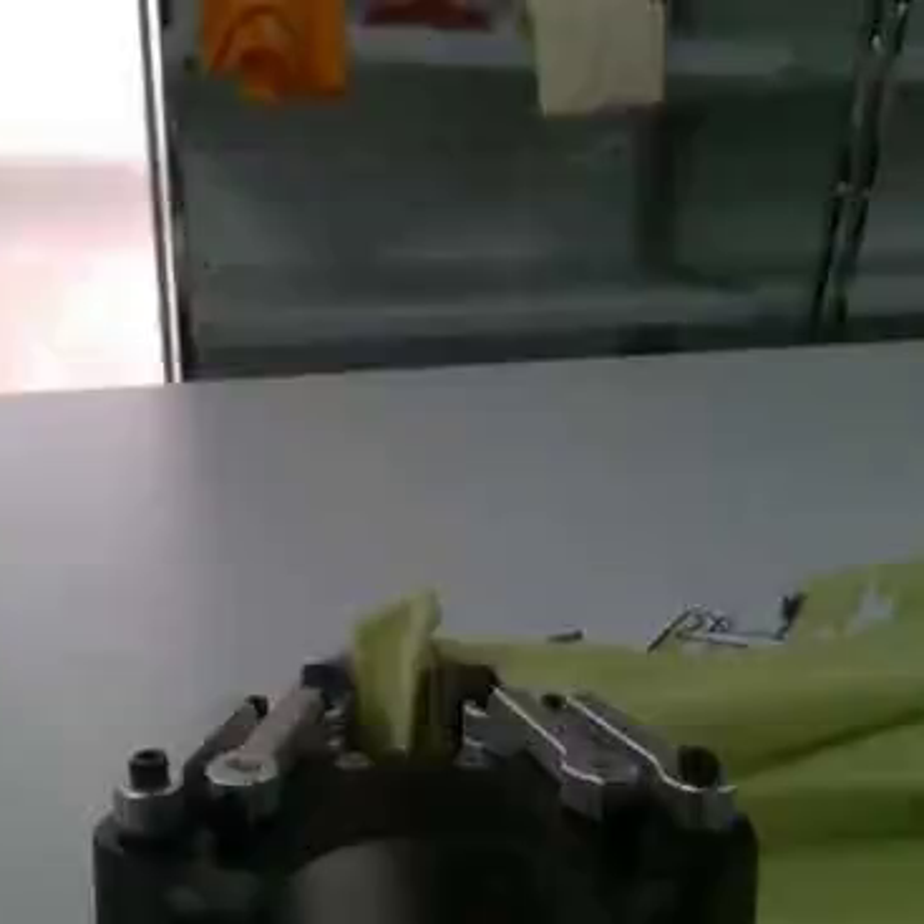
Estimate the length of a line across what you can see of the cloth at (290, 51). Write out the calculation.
Real size ≈ 18.1 cm
Endpoints: (200, 51), (346, 51)
Size in the image = 346 - 200 = 146 px
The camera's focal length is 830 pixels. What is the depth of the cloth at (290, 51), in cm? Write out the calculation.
Distance from the camera = focal length * real size / size in the image = 830 * 18.1 / 146 = 102.9 cm
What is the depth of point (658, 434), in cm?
50.6
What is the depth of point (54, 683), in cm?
27.0
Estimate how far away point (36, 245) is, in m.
1.564
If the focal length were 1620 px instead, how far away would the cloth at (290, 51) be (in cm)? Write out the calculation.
Distance from the camera = focal length * real size / size in the image = 1620 * 18.1 / 146 = 200.8 cm
